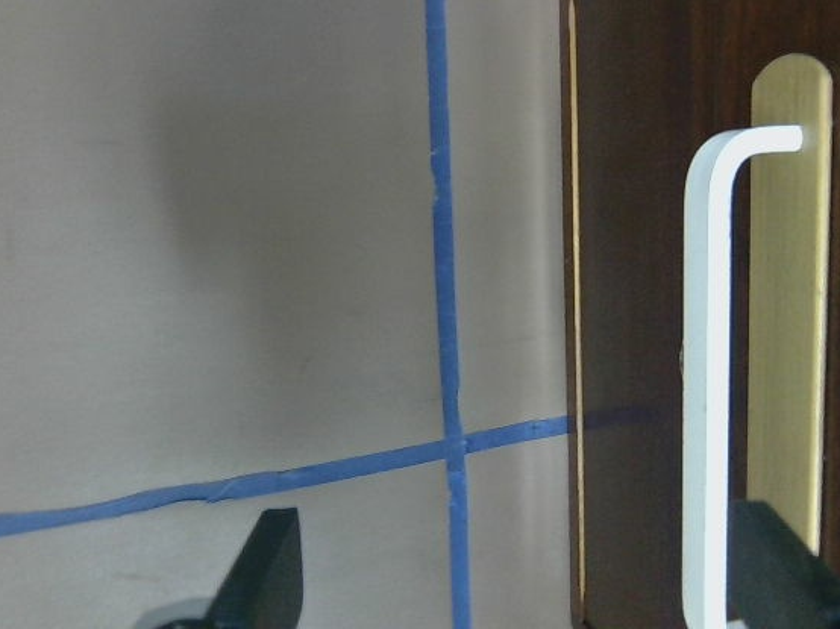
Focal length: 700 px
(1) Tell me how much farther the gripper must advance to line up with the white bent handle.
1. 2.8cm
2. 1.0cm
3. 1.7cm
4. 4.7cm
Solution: 4
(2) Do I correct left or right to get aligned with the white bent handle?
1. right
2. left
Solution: 1
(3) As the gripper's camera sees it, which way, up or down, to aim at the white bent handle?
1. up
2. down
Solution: 1
